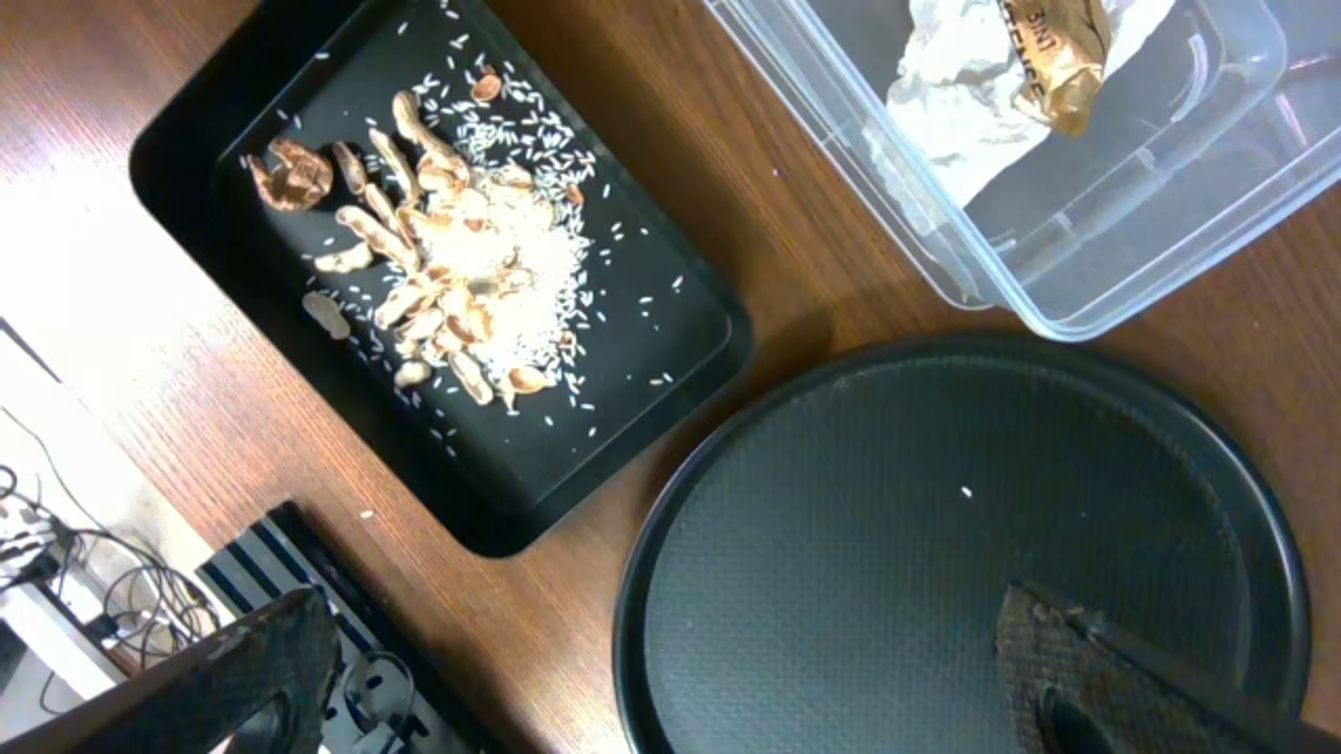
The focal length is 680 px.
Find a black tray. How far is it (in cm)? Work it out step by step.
Location: (524, 470)
Opposite edges: (302, 369), (578, 115)
Size in pixels = sqrt((578 - 302)^2 + (369 - 115)^2) = 375 px
Actual size ≈ 19.4 cm
Distance from the camera = focal length * actual size / size in pixels = 680 * 19.4 / 375 = 35.2 cm
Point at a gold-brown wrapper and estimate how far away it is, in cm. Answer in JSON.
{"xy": [1078, 32], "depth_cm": 28.3}
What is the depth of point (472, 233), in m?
0.354
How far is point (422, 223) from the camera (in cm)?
35.4
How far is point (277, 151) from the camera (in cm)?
34.2
